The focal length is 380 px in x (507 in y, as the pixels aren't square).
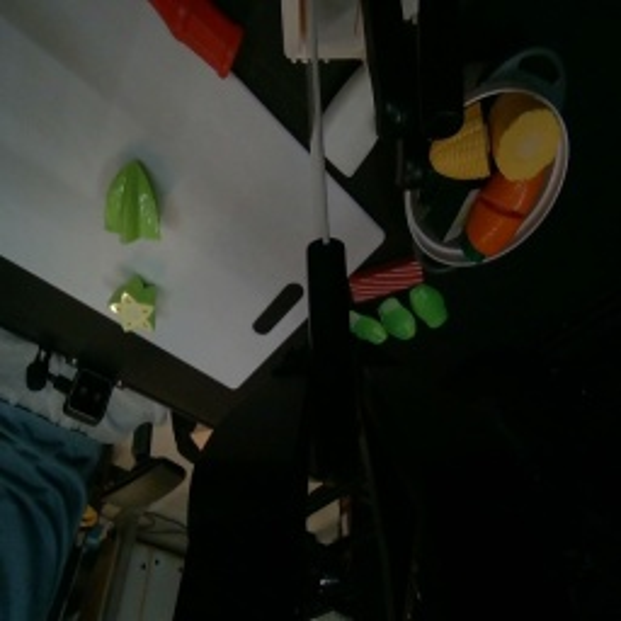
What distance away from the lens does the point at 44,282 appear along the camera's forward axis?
40.5 cm

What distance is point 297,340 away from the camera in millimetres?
467

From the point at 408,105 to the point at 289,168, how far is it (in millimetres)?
209

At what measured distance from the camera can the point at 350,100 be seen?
279mm

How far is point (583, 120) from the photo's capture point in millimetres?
304

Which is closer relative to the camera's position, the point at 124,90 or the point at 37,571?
the point at 124,90

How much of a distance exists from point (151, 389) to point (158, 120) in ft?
1.040

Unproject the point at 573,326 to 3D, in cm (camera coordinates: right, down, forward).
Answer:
(31.6, 1.3, 45.0)

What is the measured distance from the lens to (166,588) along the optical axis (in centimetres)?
275.0

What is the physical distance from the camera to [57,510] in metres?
0.759

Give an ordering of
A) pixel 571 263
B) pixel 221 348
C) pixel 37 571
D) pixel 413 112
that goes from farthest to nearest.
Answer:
pixel 37 571 > pixel 221 348 > pixel 571 263 > pixel 413 112

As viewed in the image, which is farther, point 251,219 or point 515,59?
point 251,219

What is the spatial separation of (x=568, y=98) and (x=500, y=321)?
20.5 cm

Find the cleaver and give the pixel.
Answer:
(316, 149)

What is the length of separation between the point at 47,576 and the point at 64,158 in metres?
0.717

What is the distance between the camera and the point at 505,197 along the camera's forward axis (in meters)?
0.271

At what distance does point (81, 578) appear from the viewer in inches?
97.14

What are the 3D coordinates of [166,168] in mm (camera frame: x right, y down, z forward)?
(-123, -93, 327)
